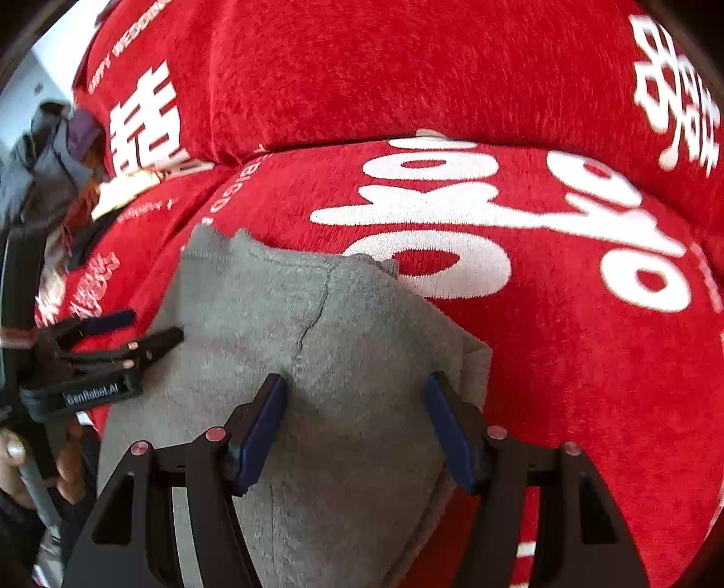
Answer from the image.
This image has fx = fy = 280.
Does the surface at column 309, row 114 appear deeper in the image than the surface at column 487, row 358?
yes

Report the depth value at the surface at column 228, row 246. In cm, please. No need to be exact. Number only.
19

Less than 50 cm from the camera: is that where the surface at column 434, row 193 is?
yes

